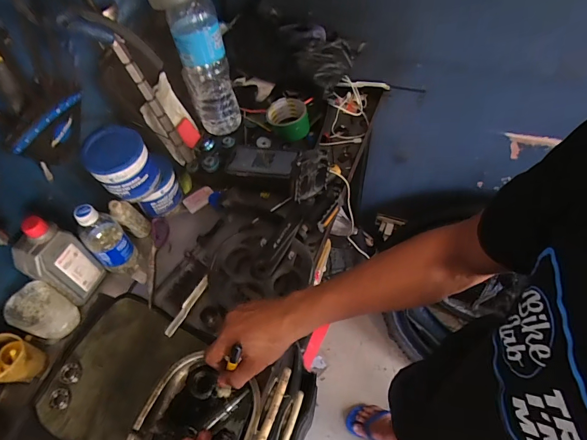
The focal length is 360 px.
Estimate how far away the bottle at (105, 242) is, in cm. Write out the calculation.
Endpoints: (76, 207), (134, 270)
Actual size ≈ 15.2 cm
Size in the image = sqrt((134 - 76)^2 + (270 - 207)^2) = 86 px
Depth = focal length * actual size / size in the image = 360 * 15.2 / 86 = 63.6 cm
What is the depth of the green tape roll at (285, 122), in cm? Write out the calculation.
Endpoints: (290, 97), (290, 142)
Actual size ≈ 9.7 cm
Size in the image = 142 - 97 = 45 px
Depth = focal length * actual size / size in the image = 360 * 9.7 / 45 = 77.6 cm
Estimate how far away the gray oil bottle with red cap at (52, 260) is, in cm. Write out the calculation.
Endpoints: (21, 225), (105, 275)
Actual size ≈ 16.4 cm
Size in the image = sqrt((105 - 21)^2 + (275 - 225)^2) = 98 px
Depth = focal length * actual size / size in the image = 360 * 16.4 / 98 = 60.2 cm
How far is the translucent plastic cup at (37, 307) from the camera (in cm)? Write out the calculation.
Endpoints: (13, 294), (71, 333)
Actual size ≈ 11.4 cm
Size in the image = sqrt((71 - 13)^2 + (333 - 294)^2) = 70 px
Depth = focal length * actual size / size in the image = 360 * 11.4 / 70 = 58.6 cm
